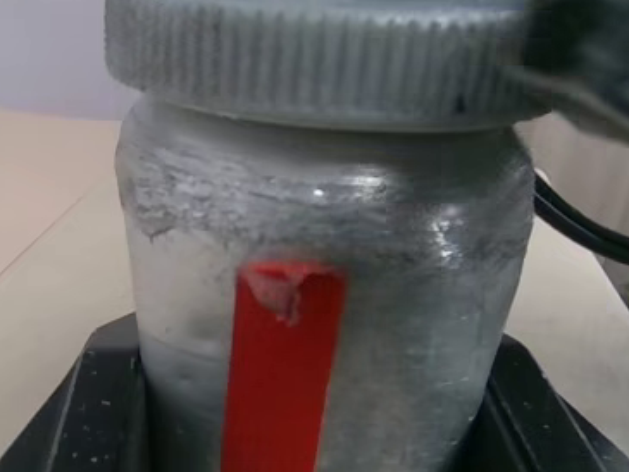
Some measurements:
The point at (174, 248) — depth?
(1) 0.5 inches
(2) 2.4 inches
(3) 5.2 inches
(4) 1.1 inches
(2)
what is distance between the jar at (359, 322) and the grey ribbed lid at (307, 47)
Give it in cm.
2.3 centimeters
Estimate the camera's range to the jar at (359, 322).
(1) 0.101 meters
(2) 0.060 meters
(2)
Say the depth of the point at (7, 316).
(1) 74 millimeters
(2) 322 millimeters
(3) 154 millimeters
(2)
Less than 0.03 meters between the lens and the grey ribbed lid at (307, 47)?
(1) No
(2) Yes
(1)
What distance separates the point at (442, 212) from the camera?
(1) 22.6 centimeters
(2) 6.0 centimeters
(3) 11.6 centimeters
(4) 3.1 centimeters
(2)
